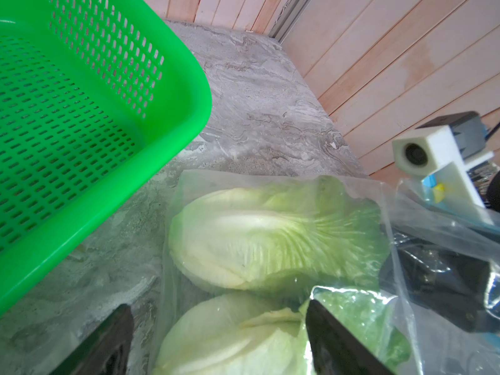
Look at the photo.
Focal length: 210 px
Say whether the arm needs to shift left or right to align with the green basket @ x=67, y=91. Left
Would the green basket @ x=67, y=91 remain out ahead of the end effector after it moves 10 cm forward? Yes
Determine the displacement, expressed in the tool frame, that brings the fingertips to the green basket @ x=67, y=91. 15.8 cm left, then 7.6 cm up, then 17.7 cm forward
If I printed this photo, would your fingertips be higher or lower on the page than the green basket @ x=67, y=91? Lower
